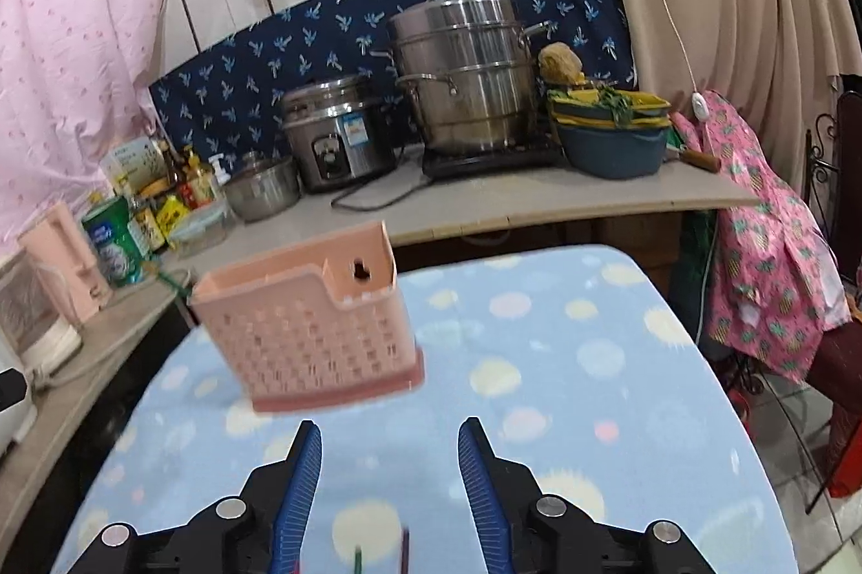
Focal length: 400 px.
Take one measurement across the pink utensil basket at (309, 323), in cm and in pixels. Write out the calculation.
Physical size ~ 15.7 cm
Edge pixels: (283, 248), (329, 406)
Apparent size = sqrt((329 - 283)**2 + (406 - 248)**2) = 165 px
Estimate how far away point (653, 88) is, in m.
0.71
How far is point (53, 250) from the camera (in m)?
0.56
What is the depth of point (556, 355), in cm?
35.3
